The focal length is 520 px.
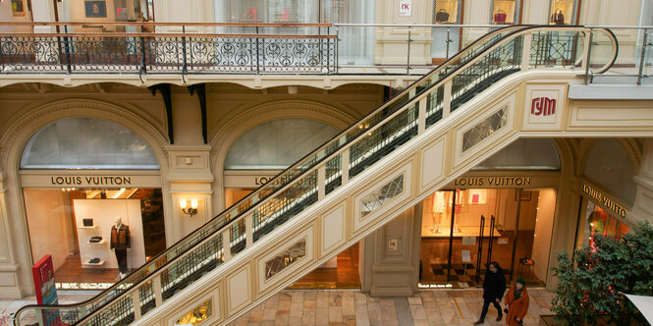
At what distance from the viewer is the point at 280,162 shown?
32.7 feet

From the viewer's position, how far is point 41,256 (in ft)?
34.7

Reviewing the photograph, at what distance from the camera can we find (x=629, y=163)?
8578mm

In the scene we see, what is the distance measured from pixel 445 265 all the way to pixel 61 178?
26.1ft

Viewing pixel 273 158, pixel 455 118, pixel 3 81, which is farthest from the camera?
pixel 273 158

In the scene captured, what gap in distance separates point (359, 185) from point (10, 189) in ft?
23.8

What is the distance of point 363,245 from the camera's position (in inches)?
415

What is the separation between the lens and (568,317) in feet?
23.2

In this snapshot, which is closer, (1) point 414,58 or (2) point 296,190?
(2) point 296,190

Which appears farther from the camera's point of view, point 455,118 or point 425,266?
point 425,266

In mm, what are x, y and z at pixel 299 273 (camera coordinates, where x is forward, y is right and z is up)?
(7055, -362, -1509)

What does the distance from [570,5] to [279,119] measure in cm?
559

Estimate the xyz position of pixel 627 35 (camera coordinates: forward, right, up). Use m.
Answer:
(8.95, 5.22, 2.20)

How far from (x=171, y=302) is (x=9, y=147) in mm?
5166

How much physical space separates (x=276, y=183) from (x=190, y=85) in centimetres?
223

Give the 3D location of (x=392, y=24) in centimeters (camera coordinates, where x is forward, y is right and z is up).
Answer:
(890, 113, 239)

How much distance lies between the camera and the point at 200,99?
362 inches

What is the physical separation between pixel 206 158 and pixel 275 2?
3.11 meters

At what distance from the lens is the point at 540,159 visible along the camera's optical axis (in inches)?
405

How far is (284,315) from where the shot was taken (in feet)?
32.8

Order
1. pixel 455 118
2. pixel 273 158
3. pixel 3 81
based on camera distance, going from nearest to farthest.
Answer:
1. pixel 455 118
2. pixel 3 81
3. pixel 273 158

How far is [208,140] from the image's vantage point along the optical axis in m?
9.63

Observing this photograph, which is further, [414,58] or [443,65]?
[414,58]
